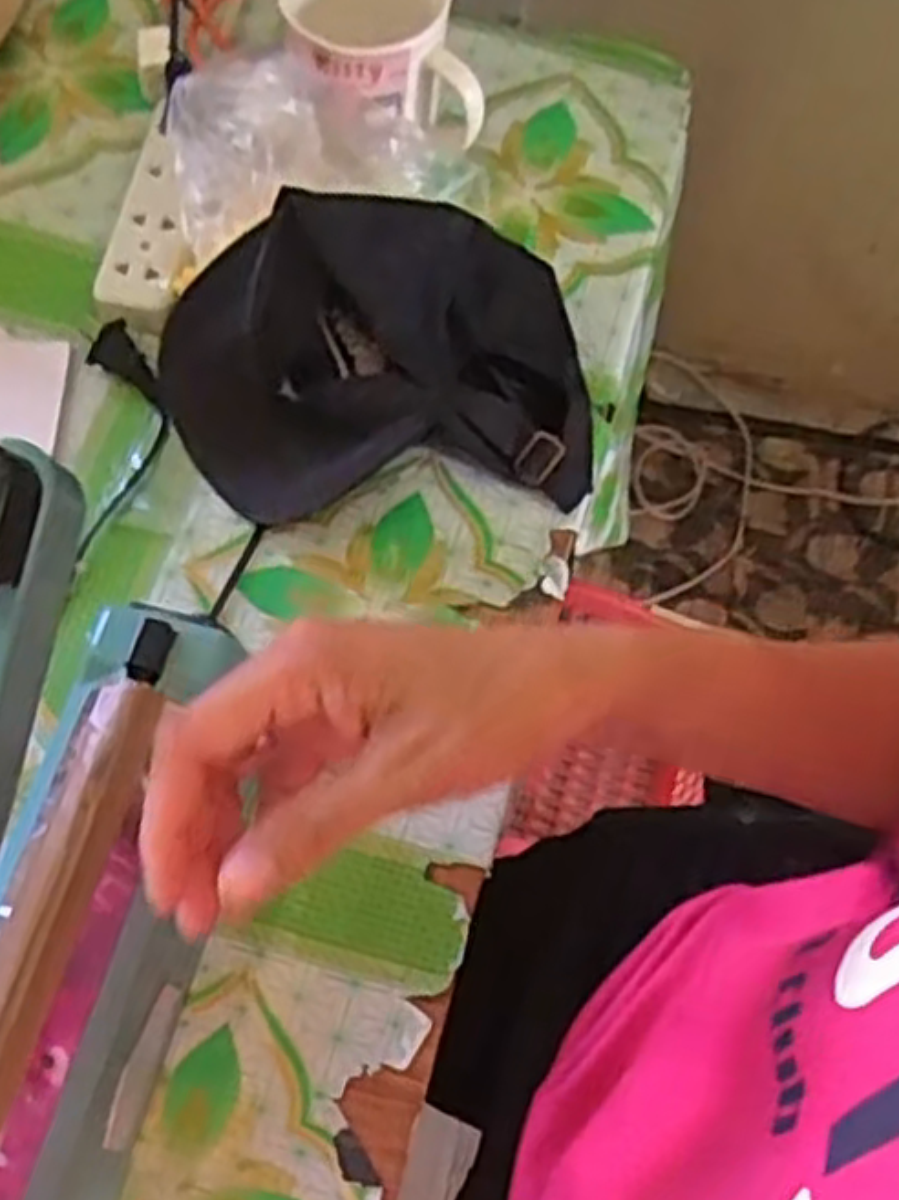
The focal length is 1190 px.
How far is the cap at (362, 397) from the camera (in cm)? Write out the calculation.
Opposite edges: (158, 356), (580, 356)
Physical span ≈ 21.5 cm
Apparent span = 580 - 158 = 422 px
Distance from the camera = focal length * physical span / apparent span = 1190 * 21.5 / 422 = 60.6 cm
